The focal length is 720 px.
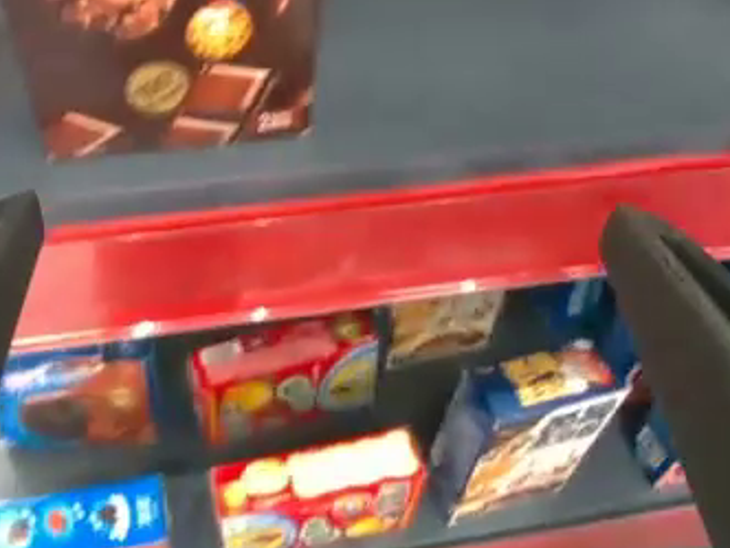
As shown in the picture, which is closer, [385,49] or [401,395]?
[385,49]

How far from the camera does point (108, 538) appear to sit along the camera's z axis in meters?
0.46

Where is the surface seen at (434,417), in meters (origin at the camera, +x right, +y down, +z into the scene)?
(0.056, 0.121, 0.624)

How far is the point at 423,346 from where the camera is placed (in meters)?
0.65

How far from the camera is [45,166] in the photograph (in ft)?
0.74

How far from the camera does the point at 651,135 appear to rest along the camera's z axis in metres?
0.28

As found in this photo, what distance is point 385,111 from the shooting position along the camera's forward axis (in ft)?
0.87

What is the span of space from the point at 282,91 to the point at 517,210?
9.1cm

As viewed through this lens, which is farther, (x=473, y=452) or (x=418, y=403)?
(x=418, y=403)

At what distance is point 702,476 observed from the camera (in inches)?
4.02

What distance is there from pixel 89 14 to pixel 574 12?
217 mm

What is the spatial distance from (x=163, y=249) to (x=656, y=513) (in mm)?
535

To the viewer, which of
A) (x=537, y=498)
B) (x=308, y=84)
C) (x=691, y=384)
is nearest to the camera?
(x=691, y=384)

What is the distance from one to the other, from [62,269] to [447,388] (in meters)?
0.47

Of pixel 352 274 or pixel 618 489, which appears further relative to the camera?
pixel 618 489

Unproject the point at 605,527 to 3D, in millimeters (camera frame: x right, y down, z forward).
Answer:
(191, 204, 614)

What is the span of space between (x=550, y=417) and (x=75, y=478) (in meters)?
0.36

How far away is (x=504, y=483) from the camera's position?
1.842 ft

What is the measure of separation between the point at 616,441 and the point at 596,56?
0.43 metres

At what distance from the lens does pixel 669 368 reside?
11.0 centimetres

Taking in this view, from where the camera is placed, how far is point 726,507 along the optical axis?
0.317 ft

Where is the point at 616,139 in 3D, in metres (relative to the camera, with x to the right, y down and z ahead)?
(0.089, -0.048, 0.272)

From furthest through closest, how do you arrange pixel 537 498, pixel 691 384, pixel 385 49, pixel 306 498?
pixel 537 498 > pixel 306 498 > pixel 385 49 > pixel 691 384
